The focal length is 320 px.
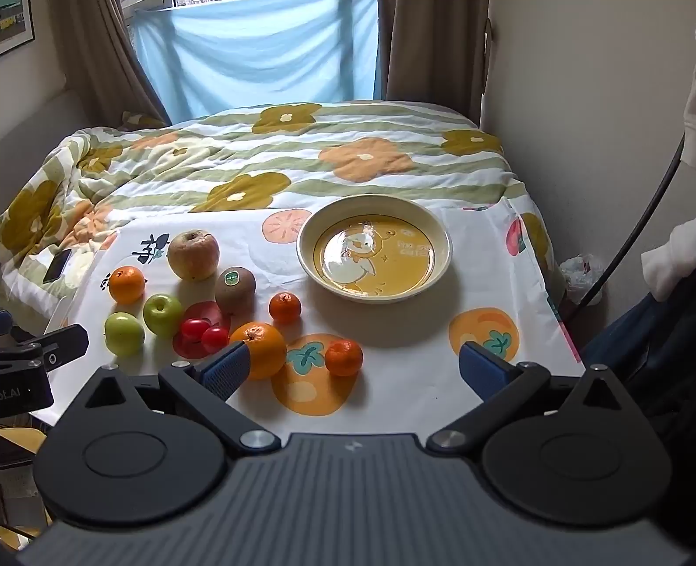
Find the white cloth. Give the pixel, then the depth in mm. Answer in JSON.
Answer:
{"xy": [391, 392], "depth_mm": 318}

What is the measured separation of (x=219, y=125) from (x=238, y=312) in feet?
3.835

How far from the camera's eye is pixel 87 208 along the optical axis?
0.883 meters

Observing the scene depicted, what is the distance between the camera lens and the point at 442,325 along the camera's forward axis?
1.206 ft

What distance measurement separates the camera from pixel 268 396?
12.48 inches

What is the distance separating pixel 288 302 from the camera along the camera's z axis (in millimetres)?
362

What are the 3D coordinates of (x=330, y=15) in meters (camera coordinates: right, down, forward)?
(-0.088, -1.286, 1.186)

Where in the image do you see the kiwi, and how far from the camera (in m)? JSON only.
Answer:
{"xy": [236, 285], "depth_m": 0.369}

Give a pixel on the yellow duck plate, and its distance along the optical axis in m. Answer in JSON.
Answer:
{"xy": [440, 243], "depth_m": 0.424}

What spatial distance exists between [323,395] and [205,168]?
3.198 feet

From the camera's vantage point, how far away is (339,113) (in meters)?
1.176

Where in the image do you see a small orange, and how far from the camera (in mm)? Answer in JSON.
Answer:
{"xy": [343, 357], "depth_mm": 314}

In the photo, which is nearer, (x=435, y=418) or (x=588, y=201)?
(x=435, y=418)

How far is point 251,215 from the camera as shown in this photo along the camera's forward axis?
51.2cm

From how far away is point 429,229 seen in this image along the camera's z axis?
448 millimetres

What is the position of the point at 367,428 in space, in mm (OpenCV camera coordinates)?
(18, 141, 294)

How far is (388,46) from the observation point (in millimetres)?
1232

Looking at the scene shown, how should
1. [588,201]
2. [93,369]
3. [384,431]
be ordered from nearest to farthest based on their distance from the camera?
[384,431], [93,369], [588,201]

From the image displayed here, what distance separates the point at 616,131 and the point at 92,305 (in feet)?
3.885

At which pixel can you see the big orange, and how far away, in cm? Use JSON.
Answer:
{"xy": [260, 348], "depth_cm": 30.5}

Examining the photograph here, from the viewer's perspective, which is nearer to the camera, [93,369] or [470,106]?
[93,369]

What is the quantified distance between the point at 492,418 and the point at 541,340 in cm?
29.6
